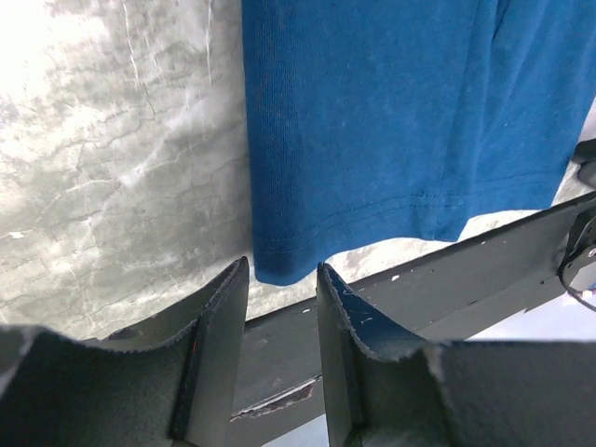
Q: the depth at point column 250, row 374?
a) 133.7 cm b) 72.5 cm c) 39.3 cm d) 21.3 cm
A: d) 21.3 cm
Q: Point column 504, row 301 — depth?
a) 9.5 cm b) 17.7 cm c) 5.1 cm d) 32.8 cm
A: d) 32.8 cm
Q: depth from camera for point column 333, row 232
a) 35.4 cm b) 17.6 cm
A: b) 17.6 cm
Q: Give the depth of point column 32, row 284 relative to the camera.
a) 28.0 cm b) 13.1 cm c) 19.2 cm
A: b) 13.1 cm
Q: Using depth, how far is point column 250, row 374 from point column 504, row 301?
a) 24.5 cm b) 17.5 cm
A: a) 24.5 cm
Q: Identify whichever of point column 477, row 21 and point column 362, row 250 lies farther from the camera.
a) point column 362, row 250 b) point column 477, row 21
A: a) point column 362, row 250
Q: Tell me how far into the scene point column 27, row 320 sits, measured from the camera.
a) 7.3 cm b) 3.9 cm c) 2.1 cm d) 13.7 cm
A: d) 13.7 cm
Q: How far is point column 362, row 250 located from point column 27, row 320?
a) 23.6 cm b) 10.5 cm c) 35.4 cm d) 15.7 cm
A: d) 15.7 cm
